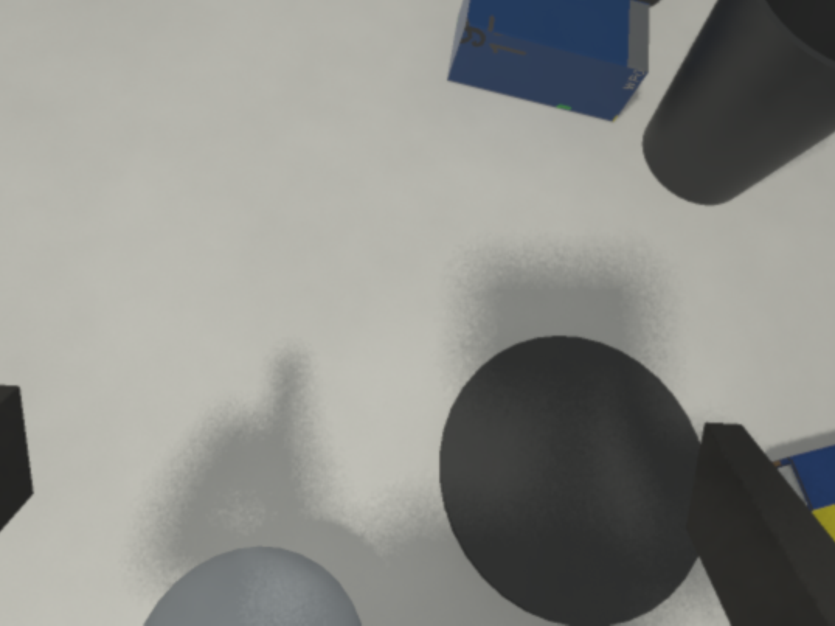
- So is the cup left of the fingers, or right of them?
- right
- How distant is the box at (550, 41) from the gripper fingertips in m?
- 0.215 meters
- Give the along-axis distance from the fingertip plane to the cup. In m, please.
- 0.148 meters
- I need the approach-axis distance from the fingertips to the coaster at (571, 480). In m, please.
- 0.118 meters
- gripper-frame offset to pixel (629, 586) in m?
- right: 0.070 meters, down: 0.108 meters, forward: 0.099 meters
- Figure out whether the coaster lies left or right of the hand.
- right
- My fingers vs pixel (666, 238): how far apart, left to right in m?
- right: 0.100 meters
